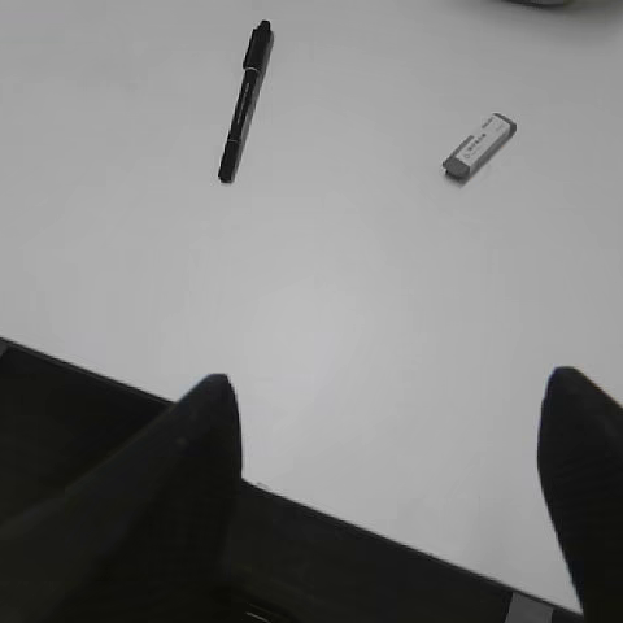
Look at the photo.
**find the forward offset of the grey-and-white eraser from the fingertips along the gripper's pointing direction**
Approximately 31.3 cm

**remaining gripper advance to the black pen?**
Approximately 37.7 cm

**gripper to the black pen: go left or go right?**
Left

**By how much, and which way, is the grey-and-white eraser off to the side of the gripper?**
Right 7.2 cm

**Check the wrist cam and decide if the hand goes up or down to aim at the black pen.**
Up

